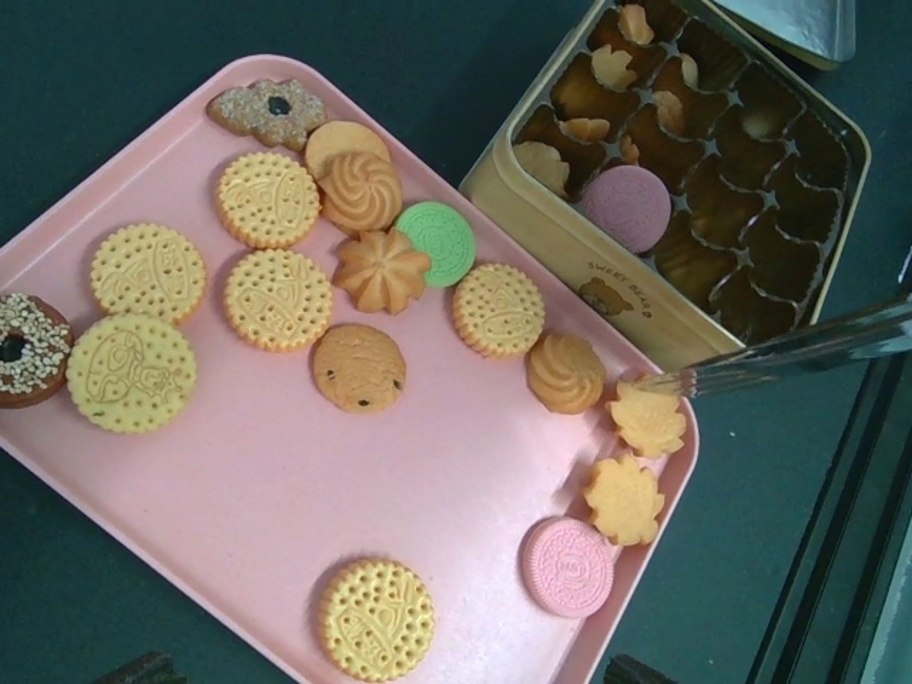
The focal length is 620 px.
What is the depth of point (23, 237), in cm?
24.6
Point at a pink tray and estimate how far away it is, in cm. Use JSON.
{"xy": [281, 485], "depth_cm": 26.2}
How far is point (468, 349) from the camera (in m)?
0.304
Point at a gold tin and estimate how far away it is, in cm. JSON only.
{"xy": [760, 160], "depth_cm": 34.2}
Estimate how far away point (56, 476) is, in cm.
23.7
